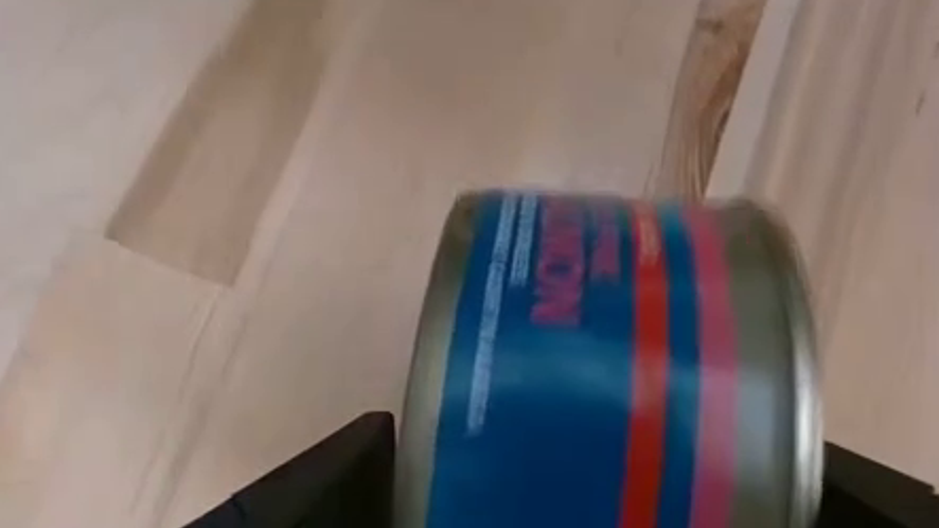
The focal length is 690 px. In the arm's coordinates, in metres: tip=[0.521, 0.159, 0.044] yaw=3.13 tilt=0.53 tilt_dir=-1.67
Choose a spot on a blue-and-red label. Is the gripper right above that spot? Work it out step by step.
Blue-and-red label: at (609, 446)
Spot straight below the gripper: (572, 438)
Gap right in the picture ≈ -0.001 m
Gap up in the picture ≈ 0.000 m
Picture right, in the arm's axes = (cos(yaw), sin(yaw)) = (cos(3.13), sin(3.13)) = (-1.000, 0.012)
Picture up, in the arm's axes = (-sin(yaw), cos(yaw)) = (-0.012, -1.000)
Move = gap right × picture right + gap up × picture up = -0.001 × (-1.000, 0.012) + 0.000 × (-0.012, -1.000) = (0.001, 0.000) m
Target = tip + move = (0.521, 0.159) + (0.001, 0.000) = (0.522, 0.159) m
Length of the move = √(0.001² + 0.000²) = 0.001 m
Lined up (within 0.02 m)? 0.001 < 0.02, so yes
